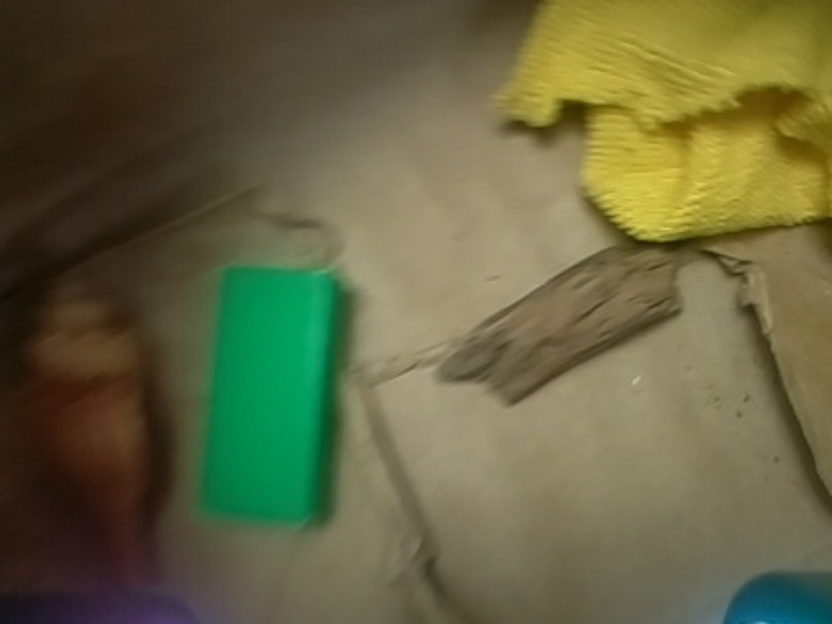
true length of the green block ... 60 millimetres
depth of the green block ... 162 millimetres
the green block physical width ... 29 millimetres
